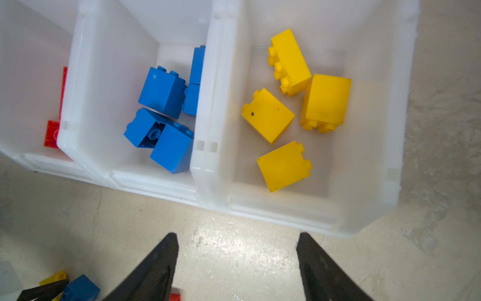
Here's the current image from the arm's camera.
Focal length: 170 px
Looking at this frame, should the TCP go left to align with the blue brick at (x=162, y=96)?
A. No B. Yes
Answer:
B. Yes
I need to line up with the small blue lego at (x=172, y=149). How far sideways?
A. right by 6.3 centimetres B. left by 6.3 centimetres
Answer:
B. left by 6.3 centimetres
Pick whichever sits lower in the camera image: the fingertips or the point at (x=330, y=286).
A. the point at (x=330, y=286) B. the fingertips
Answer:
A. the point at (x=330, y=286)
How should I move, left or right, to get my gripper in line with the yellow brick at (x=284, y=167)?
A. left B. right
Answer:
B. right
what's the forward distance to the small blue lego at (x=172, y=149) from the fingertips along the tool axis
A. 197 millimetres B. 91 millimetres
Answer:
B. 91 millimetres
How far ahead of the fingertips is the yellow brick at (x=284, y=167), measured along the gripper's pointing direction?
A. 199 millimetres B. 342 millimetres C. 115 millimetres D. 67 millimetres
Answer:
D. 67 millimetres
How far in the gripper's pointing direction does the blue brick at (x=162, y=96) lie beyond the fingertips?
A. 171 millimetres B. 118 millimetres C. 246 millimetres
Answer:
B. 118 millimetres
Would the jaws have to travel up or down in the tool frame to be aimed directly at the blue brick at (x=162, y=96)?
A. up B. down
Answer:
A. up
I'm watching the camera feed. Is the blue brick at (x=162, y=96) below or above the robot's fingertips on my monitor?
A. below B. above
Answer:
B. above
